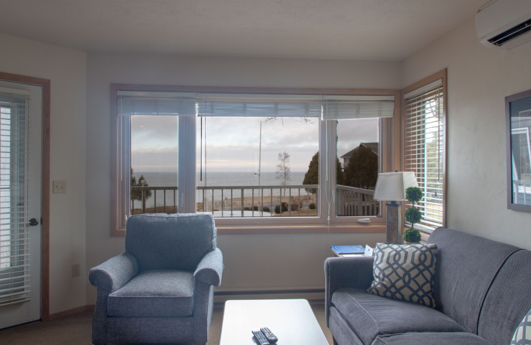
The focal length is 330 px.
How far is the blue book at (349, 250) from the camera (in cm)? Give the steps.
Opposite edges: (330, 250), (364, 249)
True size ~ 32.4 cm
Size in pixels = sqrt((364 - 330)**2 + (250 - 249)**2) = 34 px
Distance from the camera = focal length * true size / size in pixels = 330 * 32.4 / 34 = 314.5 cm
